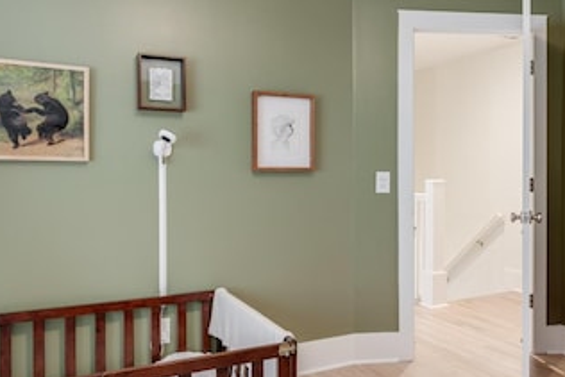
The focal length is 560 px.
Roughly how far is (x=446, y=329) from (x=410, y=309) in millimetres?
873

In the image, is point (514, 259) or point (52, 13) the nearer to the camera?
point (52, 13)

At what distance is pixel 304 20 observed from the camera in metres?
3.20

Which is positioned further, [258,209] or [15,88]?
[258,209]

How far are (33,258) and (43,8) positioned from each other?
1.11 m

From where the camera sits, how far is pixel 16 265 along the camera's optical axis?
8.77 ft

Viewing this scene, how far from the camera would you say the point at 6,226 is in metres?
2.66

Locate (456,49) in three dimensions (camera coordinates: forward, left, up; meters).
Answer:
(5.44, -1.77, 1.41)

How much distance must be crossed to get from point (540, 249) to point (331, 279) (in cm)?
134

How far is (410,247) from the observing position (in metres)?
3.39

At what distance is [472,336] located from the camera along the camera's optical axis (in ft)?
12.7

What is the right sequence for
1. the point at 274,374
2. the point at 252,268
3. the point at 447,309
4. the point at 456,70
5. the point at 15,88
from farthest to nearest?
the point at 456,70
the point at 447,309
the point at 252,268
the point at 15,88
the point at 274,374

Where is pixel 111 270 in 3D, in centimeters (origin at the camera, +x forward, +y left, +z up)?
(283, 78, -39)

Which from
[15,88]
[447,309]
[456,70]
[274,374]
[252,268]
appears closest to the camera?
[274,374]

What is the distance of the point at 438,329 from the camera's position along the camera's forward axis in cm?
409

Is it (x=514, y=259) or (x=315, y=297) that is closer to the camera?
(x=315, y=297)

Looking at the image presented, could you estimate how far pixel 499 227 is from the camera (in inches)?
208

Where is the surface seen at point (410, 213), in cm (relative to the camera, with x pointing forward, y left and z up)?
(337, -80, -15)

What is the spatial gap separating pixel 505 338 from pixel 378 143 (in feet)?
5.62

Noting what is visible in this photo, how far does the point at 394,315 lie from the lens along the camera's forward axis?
3.39 metres

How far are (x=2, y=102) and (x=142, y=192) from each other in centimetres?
69

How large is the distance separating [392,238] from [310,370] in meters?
0.91

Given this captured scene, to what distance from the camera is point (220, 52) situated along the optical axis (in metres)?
3.03
